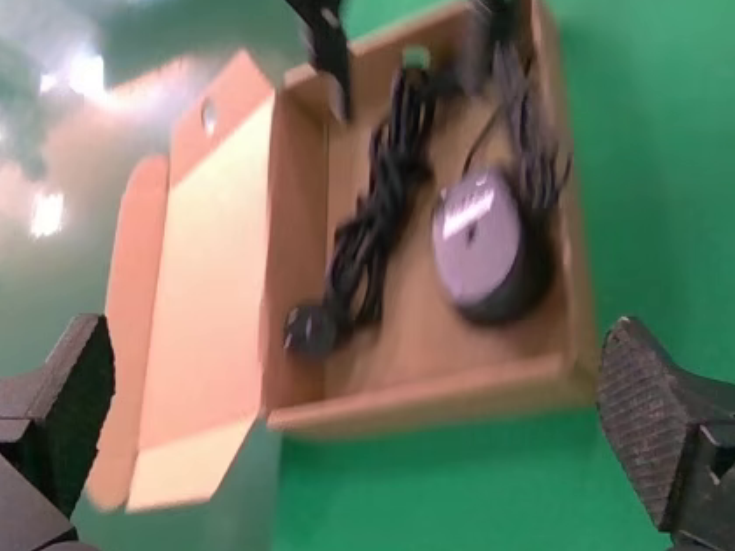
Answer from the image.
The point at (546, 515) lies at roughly 37.6 centimetres from the camera.
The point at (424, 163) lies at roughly 48.9 centimetres from the camera.
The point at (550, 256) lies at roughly 40.7 centimetres from the camera.
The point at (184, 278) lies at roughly 58.0 centimetres from the camera.
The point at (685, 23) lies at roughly 43.2 centimetres from the camera.
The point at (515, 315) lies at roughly 41.0 centimetres from the camera.
